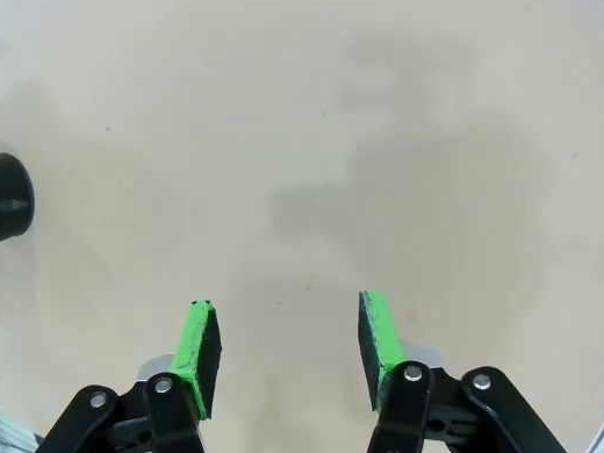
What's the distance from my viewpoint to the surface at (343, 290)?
About 11.7 inches
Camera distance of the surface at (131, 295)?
About 13.0 inches
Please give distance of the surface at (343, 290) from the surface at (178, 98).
About 7.1 inches
